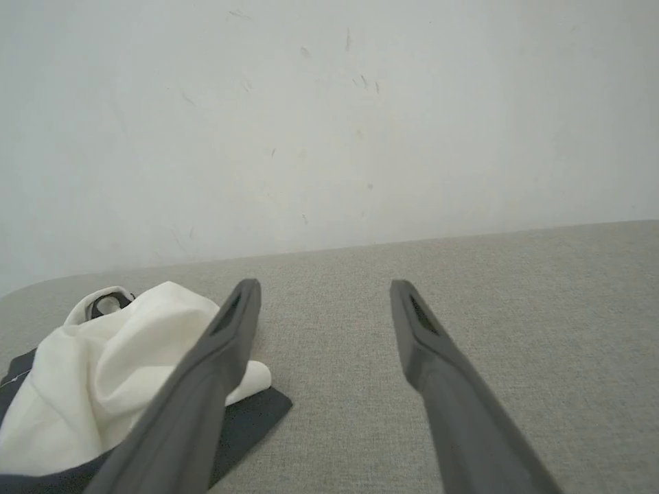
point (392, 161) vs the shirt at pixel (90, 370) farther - Point (392, 161)
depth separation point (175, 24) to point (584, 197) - 7cm
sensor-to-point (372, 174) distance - 55cm
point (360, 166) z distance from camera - 55cm
